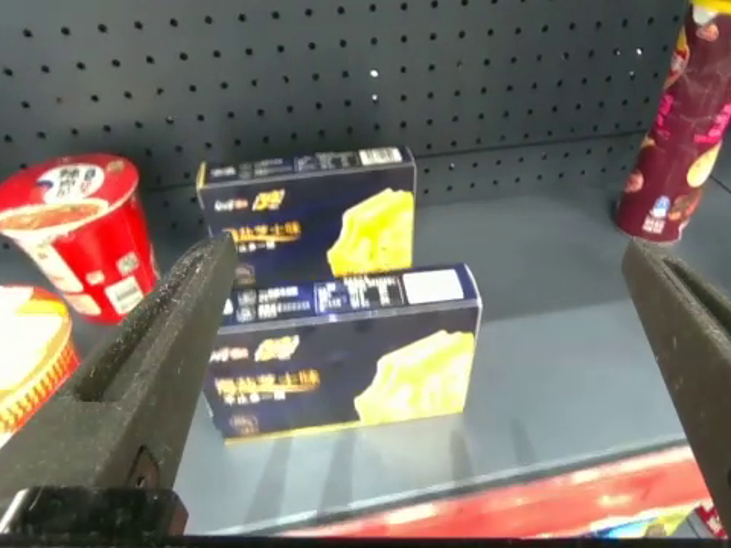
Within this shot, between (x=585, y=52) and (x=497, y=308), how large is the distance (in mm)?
242

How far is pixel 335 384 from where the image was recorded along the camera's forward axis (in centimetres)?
29.5

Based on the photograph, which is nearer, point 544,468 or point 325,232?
point 544,468

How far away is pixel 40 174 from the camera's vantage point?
0.371 m

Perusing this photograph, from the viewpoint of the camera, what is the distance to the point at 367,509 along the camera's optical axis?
0.290m

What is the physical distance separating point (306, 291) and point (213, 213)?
5.42 inches

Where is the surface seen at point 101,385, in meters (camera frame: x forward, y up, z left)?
(0.081, -0.018, 0.041)

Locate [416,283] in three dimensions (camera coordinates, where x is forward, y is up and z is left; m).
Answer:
(0.278, -0.005, -0.029)

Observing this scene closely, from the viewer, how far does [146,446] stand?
0.078 meters

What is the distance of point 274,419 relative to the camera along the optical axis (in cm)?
31.0

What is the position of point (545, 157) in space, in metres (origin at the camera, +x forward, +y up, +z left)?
(0.502, 0.118, -0.183)

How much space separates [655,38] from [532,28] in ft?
0.403

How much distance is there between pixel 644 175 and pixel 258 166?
12.92 inches

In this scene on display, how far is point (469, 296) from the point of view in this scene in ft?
0.888

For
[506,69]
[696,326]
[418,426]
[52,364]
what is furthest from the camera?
[506,69]

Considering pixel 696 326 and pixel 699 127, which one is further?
pixel 699 127

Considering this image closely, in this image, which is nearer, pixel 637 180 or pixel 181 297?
pixel 181 297

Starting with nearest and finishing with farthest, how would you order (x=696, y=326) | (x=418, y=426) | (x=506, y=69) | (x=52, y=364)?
(x=696, y=326) → (x=52, y=364) → (x=418, y=426) → (x=506, y=69)

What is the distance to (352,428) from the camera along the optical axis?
1.076 ft

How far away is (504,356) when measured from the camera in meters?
0.370

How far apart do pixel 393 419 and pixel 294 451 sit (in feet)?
0.217

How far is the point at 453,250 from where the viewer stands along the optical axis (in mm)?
462

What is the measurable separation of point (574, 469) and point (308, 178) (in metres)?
0.265
